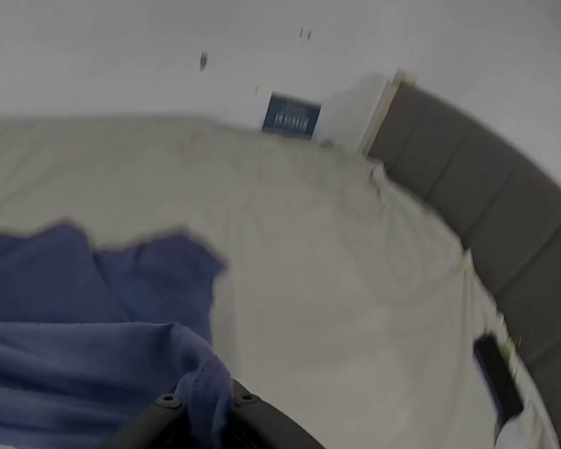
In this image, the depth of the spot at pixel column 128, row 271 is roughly 270 mm.
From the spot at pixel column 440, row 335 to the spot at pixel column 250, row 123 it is 769 mm.
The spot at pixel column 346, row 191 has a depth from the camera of 642 mm.
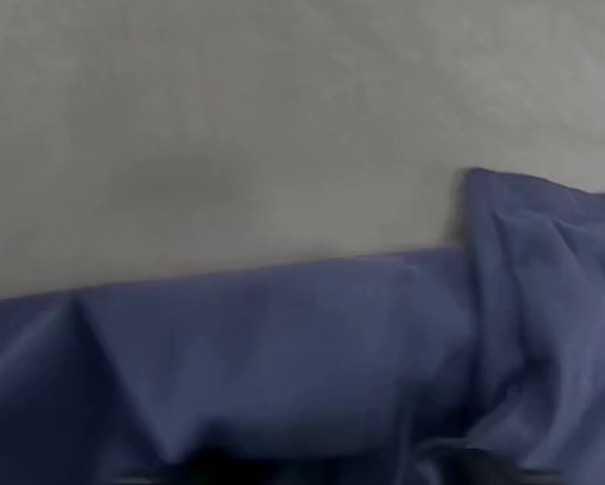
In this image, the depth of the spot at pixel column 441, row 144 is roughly 186 mm.
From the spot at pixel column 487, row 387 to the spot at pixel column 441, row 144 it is 106 mm.
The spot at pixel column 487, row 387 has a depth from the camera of 142 mm.
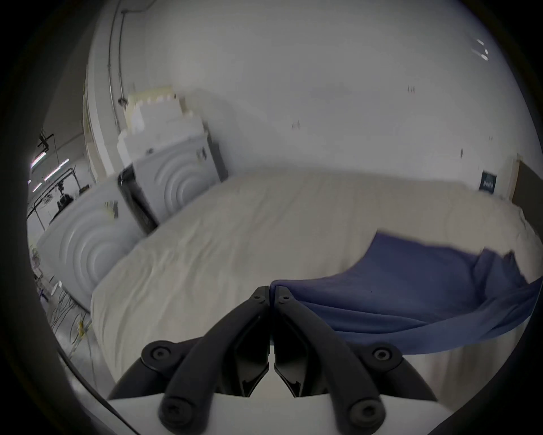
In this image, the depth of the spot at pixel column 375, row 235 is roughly 354 mm.
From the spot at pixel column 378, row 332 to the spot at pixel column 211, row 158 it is 1192 mm.
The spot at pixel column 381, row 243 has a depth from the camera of 323 mm.
